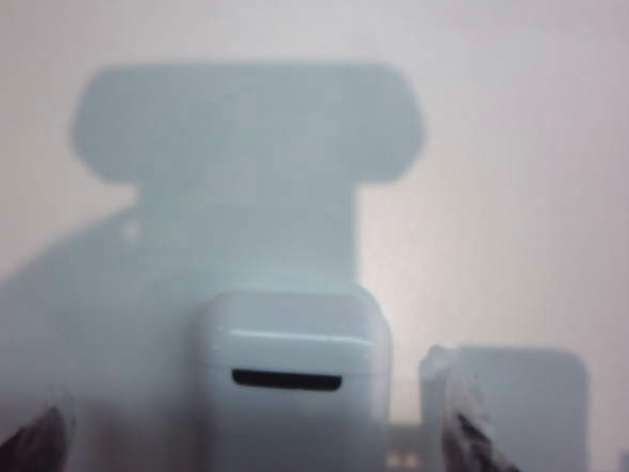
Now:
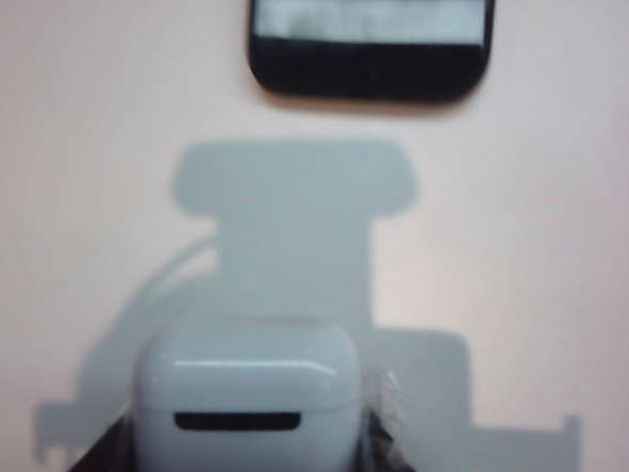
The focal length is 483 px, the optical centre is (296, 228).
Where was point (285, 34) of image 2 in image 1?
out of view
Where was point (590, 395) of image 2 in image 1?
[568, 291]
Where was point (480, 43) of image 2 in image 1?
out of view
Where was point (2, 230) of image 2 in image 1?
out of view
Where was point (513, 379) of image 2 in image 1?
[466, 278]
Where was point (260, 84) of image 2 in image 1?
out of view
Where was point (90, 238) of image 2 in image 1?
out of view
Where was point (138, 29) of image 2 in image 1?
out of view
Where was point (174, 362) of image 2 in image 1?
moved
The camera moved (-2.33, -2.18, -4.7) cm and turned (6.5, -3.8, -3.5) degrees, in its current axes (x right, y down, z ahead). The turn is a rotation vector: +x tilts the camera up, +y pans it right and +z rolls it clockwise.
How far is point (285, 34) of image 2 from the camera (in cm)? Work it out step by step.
In image 1: out of view, so can't triangulate
Depth ~ 16.4 cm
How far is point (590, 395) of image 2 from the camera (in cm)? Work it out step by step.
In image 1: (568, 291)
Lens distortion: small
Without the rotation = (568, 291) rotated by (-6.5, 3.8, 3.5) degrees = (613, 370)
Shift in y = 370 - 395 = -25 px
Pixels from centre = 370 - 228 = 142 px
Depth = (focal length * move down - pixels from centre * move ahead) / shift = (483 * (-2.18) - 142 * (-4.7)) / (-25) = (-1052.94 - (-667.4)) / (-25) = -385.54 / (-25) = 15.4 cm
